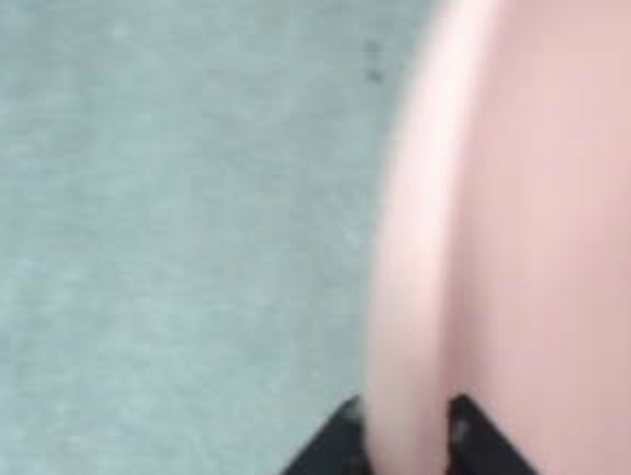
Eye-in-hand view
Say the depth of the spot at (614, 138). Roughly is fine. Say it as you would aloud.
=> Six inches
Is the spot at (397, 347) in front of the spot at (521, 42), as seen from the camera?
=> Yes
At what distance from the camera does the spot at (79, 473) appear? Roughly is fine. Say it as you would aloud.
=> Fifteen inches
which of the spot at (608, 227) and the spot at (183, 129) does the camera see from farther away
=> The spot at (183, 129)
How far into the scene is the spot at (68, 107), counting from the camera? Roughly is fine. Say it as you would aloud.
=> Sixteen inches
Straight-line distance, the spot at (608, 227) to the spot at (79, 473)? Roughly is fine. Say it as you would aloud.
=> Ten inches
